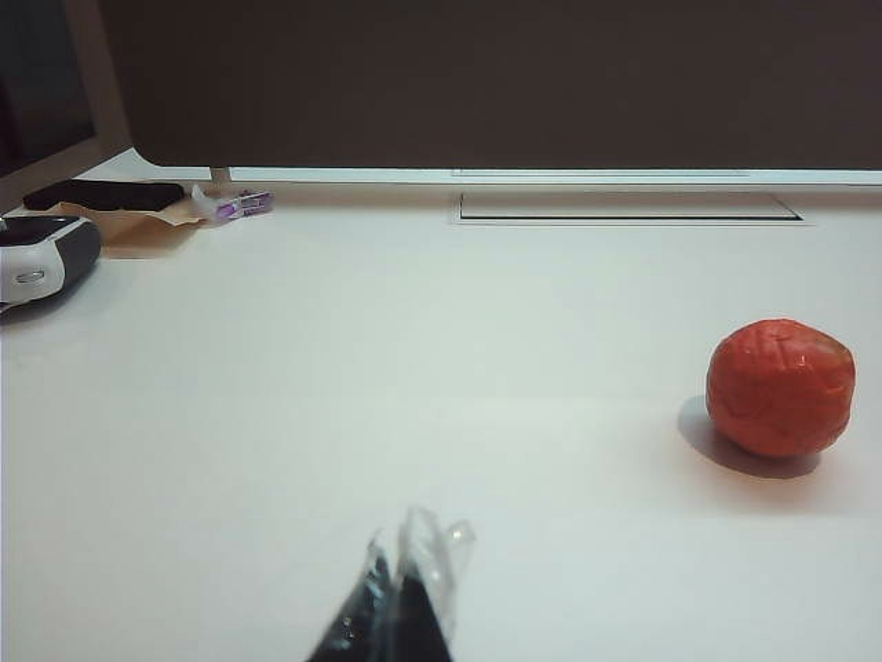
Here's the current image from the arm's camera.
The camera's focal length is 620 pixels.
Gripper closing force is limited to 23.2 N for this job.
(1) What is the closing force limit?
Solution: 23.2 N
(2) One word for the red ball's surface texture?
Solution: Wrinkled
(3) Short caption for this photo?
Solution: Round object on a white tabletop
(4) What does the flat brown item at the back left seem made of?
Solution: Paper or cardboard
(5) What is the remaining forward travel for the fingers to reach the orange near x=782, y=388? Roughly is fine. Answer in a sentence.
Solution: In the gripper's forward direction, the gap from the tips to the orange near x=782, y=388 measures 20 centimetres.
